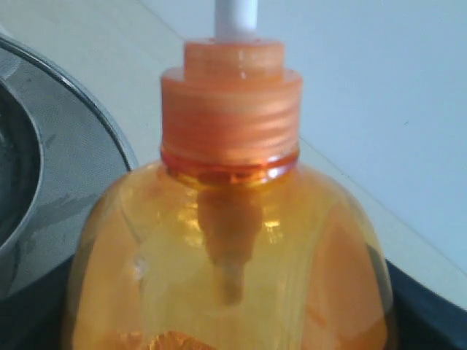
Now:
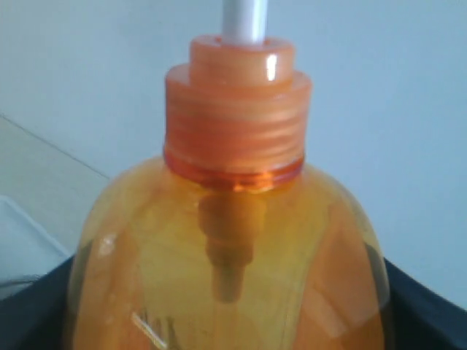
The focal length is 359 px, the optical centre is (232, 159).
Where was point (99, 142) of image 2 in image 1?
out of view
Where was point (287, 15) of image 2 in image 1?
out of view
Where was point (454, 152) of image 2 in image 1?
out of view
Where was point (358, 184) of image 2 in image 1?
out of view
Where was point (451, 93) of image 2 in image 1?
out of view
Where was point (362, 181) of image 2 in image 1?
out of view
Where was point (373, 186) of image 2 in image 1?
out of view
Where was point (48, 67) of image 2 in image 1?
out of view
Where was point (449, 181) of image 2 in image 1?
out of view
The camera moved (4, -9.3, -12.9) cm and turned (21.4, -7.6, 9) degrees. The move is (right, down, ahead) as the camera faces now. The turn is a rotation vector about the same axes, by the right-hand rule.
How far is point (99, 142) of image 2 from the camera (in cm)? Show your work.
Same point in image 1: out of view, so can't triangulate
Estimated depth ≈ 56.5 cm
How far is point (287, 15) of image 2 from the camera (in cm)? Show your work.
Same point in image 1: out of view, so can't triangulate
Estimated depth ≈ 36.6 cm
